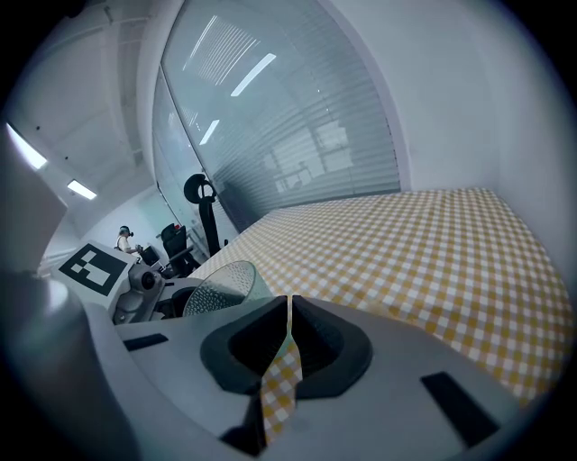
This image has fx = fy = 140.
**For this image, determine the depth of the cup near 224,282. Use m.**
The cup near 224,282 sits 0.138 meters from the camera.

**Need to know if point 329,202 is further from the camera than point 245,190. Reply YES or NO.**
NO

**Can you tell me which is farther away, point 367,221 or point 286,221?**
Of point 367,221 and point 286,221, the more remote from the camera is point 286,221.

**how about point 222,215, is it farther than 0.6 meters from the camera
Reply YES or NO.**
YES

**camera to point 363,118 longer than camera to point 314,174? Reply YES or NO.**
NO

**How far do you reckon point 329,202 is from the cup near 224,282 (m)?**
The real-world distance between point 329,202 and the cup near 224,282 is approximately 0.404 meters.

